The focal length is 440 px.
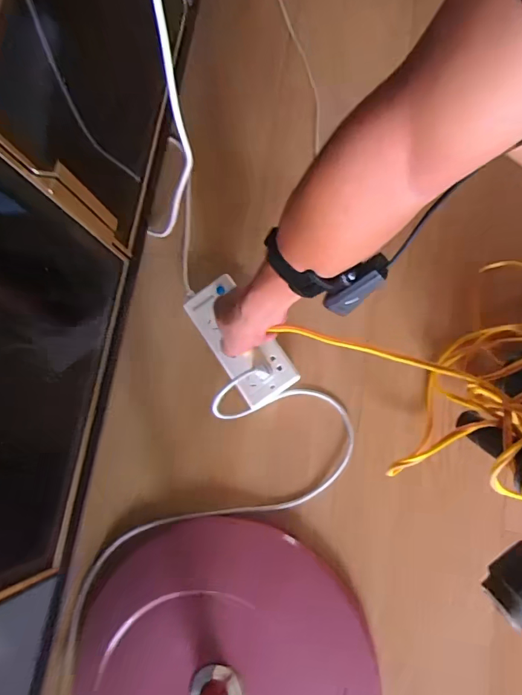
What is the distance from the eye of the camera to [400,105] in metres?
0.24

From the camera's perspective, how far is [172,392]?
2.324 feet

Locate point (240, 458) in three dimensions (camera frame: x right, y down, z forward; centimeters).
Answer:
(-3.1, 17.0, 66.9)

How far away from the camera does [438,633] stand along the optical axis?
62.6 centimetres

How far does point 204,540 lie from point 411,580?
0.27 meters

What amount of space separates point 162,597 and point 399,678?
0.33 metres

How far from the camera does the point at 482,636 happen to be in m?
0.62

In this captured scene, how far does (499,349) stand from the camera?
0.57m

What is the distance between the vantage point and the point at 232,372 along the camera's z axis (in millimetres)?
598

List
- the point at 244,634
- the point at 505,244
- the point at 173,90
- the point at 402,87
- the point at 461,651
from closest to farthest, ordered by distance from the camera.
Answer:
the point at 402,87 → the point at 173,90 → the point at 244,634 → the point at 461,651 → the point at 505,244

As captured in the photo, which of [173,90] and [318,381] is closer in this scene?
[173,90]

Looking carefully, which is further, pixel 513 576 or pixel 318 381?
pixel 318 381

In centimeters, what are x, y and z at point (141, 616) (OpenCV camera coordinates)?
(-15.1, 34.1, 55.3)

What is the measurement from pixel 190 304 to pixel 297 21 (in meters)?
0.65

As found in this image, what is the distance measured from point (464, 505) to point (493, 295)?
0.29 metres

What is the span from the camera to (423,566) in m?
0.56

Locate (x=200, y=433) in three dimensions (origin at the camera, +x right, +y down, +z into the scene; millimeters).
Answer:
(-97, 138, 698)

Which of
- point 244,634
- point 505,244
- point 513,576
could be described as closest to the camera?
point 513,576

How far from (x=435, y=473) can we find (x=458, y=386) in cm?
13.5

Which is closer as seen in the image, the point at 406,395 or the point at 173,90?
the point at 173,90

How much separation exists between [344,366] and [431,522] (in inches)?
9.32

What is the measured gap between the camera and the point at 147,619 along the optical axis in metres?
0.55

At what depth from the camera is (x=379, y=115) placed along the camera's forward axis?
256mm
